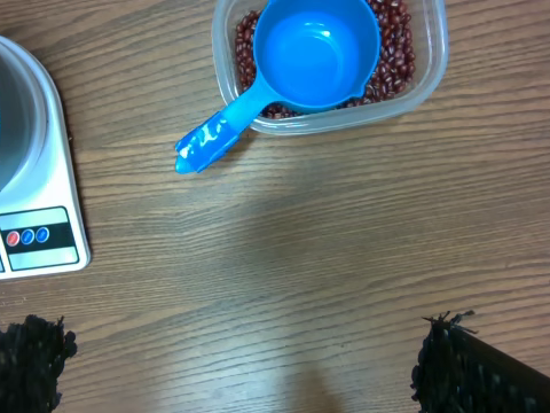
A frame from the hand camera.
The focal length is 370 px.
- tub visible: Yes.
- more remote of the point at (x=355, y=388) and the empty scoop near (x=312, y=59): The point at (x=355, y=388).
